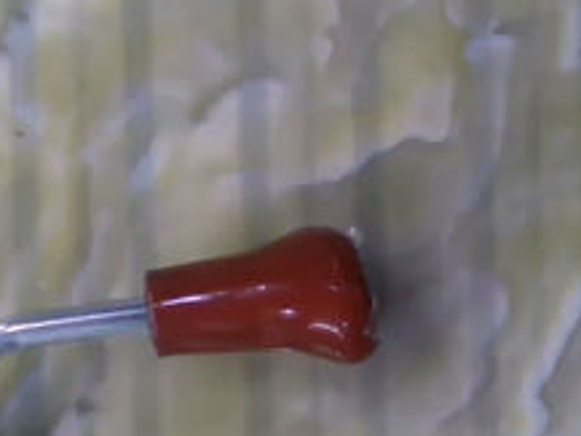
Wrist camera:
Q1. Is the separation between the spot at pixel column 301, row 143 and the camera under 320 millimeters?
A1. nope

Q2. Find the distance between the spot at pixel column 298, row 231 and the camera.
A2. 405 millimeters

Q3. Estimate, in the real 3D scene, the distance from the spot at pixel column 145, row 247 to the spot at pixel column 295, row 212.
A3. 54 millimeters

Q4. Camera-to-spot at pixel column 210, row 180 range?
A4. 431 millimeters

Q5. how far apart the spot at pixel column 301, row 143 and the spot at pixel column 210, row 180
A5. 35 millimeters

